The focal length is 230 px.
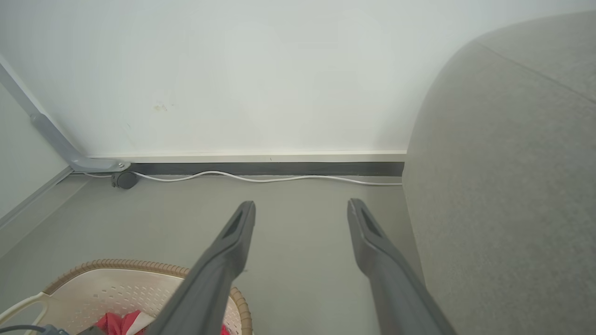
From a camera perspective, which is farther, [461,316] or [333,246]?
[333,246]

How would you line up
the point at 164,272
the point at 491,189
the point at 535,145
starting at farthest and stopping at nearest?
the point at 164,272
the point at 491,189
the point at 535,145

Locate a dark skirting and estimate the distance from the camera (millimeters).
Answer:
[266,169], 655 millimeters

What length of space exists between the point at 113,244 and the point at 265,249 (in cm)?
37.6

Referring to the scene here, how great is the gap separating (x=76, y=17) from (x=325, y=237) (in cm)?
69.7

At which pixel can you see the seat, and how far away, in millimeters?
(512, 185), 143 millimeters

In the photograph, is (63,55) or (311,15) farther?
(63,55)

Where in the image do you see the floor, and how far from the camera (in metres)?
[302, 224], 0.519 metres

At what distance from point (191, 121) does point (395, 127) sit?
502 mm

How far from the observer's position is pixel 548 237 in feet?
0.372

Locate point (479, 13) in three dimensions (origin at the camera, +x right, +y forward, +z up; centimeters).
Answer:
(29.8, 35.3, 27.8)

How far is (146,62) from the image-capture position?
0.502 m

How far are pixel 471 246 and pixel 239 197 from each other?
51.8cm

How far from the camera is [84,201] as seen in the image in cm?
68.9

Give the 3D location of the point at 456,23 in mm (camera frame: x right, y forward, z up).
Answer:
(268, 369, 270)

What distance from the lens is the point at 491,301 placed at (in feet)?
0.491

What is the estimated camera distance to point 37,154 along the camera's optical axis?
24.56 inches

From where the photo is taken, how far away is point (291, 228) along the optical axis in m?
0.512

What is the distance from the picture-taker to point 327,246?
0.465m

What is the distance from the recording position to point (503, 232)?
0.145 m

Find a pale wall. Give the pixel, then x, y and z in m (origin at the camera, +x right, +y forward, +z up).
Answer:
[255, 70], at (-0.084, 0.479, 0.239)
